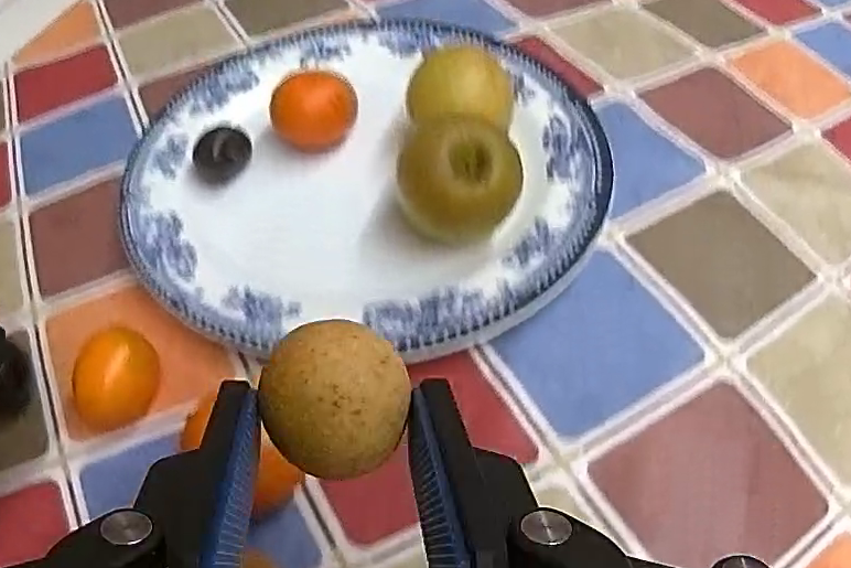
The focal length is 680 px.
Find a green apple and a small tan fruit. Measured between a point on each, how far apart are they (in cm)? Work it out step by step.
Green apple: at (461, 177), depth ≈ 24.0 cm
Small tan fruit: at (332, 395), depth ≈ 11.5 cm
Offset in the image plane ≈ 6.4 cm
Depth offset = 24.0 − 11.5 = 12.5 cm
Distance = √(offset in the image plane² + depth offset²) = √(6.4² + 12.5²) = 14.0 cm
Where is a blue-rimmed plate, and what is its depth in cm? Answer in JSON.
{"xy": [308, 236], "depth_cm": 27.8}
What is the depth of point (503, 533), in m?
0.075
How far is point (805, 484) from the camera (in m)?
0.175
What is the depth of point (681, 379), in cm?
21.2
